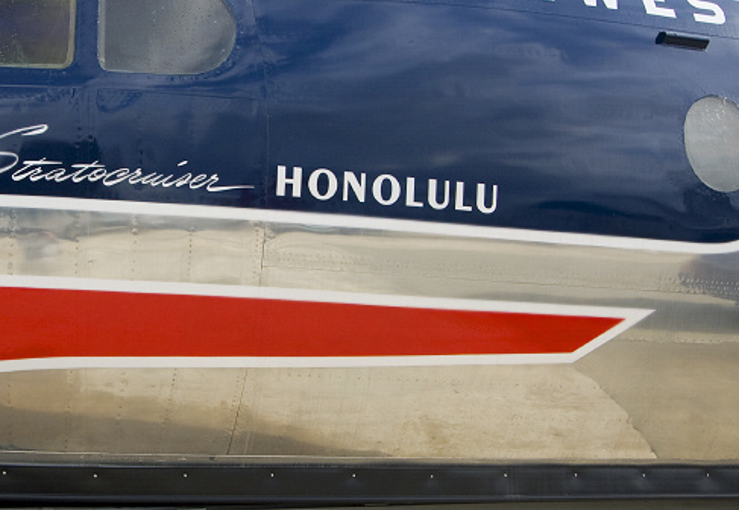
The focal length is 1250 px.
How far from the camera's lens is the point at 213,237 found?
502 centimetres

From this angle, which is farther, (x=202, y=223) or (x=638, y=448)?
(x=638, y=448)

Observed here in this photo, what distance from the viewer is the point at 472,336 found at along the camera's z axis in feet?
17.9

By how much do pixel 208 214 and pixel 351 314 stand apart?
2.41 feet

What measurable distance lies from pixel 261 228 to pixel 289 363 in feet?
1.89

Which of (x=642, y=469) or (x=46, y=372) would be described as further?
(x=642, y=469)

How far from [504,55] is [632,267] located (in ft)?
3.58

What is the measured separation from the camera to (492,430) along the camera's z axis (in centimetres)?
559

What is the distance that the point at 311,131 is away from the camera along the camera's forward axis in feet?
17.1

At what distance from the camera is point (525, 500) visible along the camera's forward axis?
569 centimetres

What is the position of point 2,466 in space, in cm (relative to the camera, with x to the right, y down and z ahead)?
(-149, 86, 492)

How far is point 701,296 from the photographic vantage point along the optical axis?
586 cm

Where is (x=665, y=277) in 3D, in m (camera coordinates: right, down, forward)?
(1.31, 0.10, 5.78)

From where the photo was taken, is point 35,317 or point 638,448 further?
point 638,448

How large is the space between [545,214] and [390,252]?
736 mm

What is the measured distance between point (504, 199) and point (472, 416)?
952 millimetres

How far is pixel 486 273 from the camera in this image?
5.43 m

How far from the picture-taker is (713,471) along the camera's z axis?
611 centimetres

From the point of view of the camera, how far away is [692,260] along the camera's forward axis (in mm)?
5839

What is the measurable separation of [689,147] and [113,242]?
8.88 ft

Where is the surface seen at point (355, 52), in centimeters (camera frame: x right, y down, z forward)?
(-6, -86, 538)
